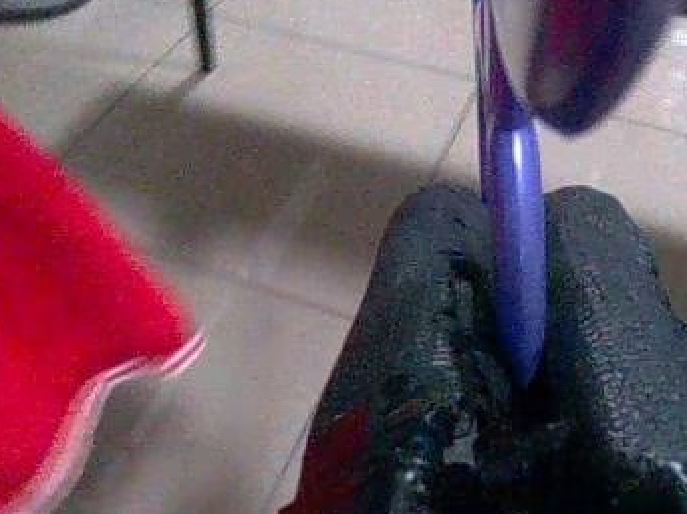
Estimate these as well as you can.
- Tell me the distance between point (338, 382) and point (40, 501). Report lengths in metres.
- Approximately 0.335 m.
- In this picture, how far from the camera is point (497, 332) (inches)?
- Approximately 2.7 in.
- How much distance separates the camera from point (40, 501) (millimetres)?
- Approximately 365 mm.
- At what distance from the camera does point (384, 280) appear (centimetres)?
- Approximately 7.4 cm.
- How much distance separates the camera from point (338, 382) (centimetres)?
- Approximately 6.8 cm.
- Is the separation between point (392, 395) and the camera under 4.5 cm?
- No.
